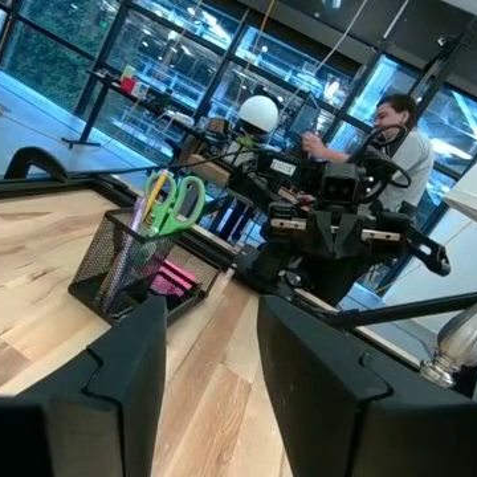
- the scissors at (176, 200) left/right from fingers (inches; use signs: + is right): -0.4
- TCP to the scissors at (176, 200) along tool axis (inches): 14.7
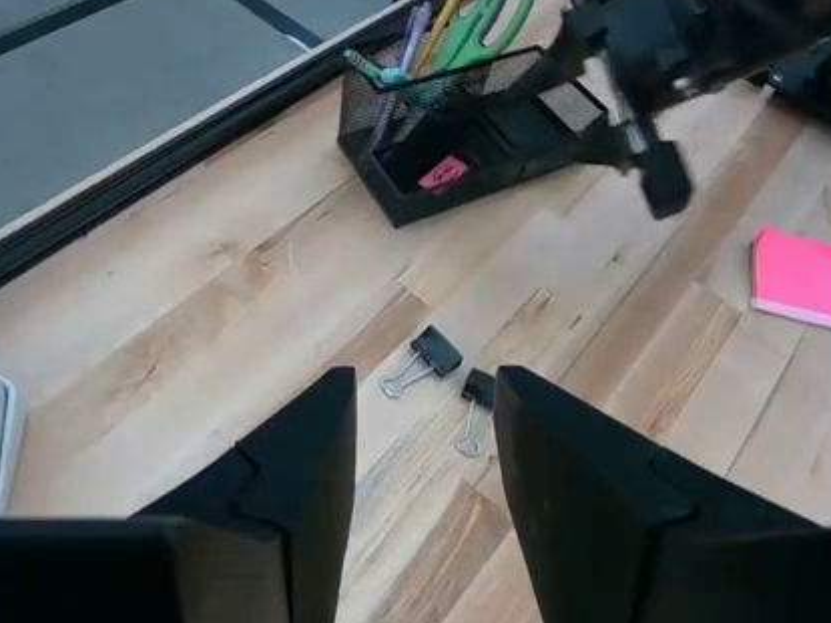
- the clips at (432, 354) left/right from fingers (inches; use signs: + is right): 1.2
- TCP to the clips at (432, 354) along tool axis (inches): 12.3
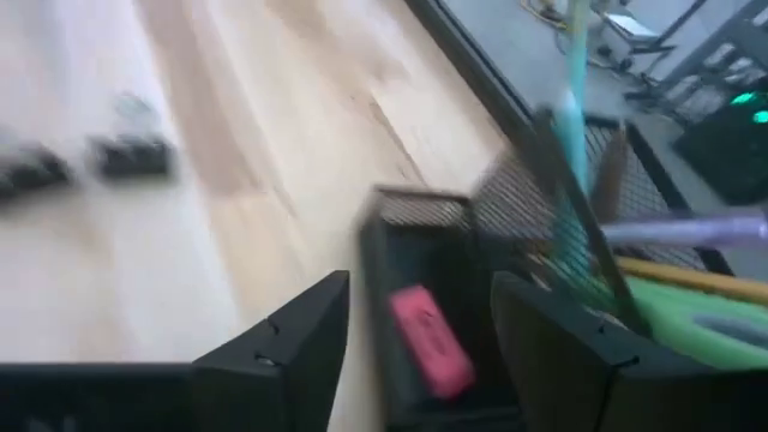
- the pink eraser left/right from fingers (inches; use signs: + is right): 0.3
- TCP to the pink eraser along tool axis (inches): 2.2
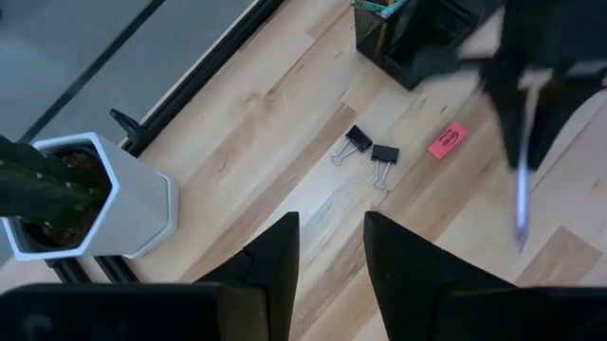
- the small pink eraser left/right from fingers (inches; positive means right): 6.7
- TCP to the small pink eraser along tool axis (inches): 11.2
